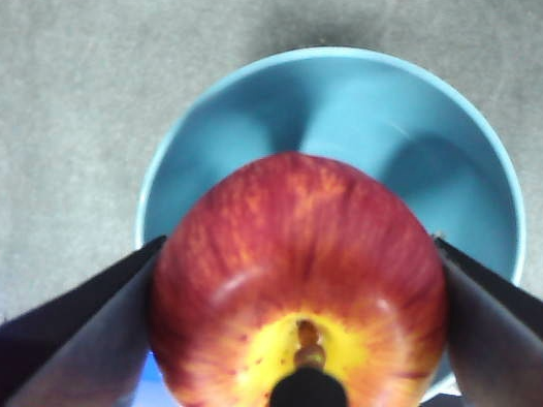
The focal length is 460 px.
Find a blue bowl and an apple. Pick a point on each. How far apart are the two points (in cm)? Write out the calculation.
Blue bowl: at (368, 110), depth ≈ 18.1 cm
Apple: at (298, 264), depth ≈ 8.9 cm
Offset across the image ≈ 4.7 cm
Depth offset = 18.1 − 8.9 = 9.2 cm
Straight-line distance = √(offset across the image² + depth offset²) = √(4.7² + 9.2²) = 10.3 cm
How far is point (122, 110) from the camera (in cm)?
20.2
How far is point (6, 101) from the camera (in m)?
0.203
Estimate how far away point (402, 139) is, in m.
0.186
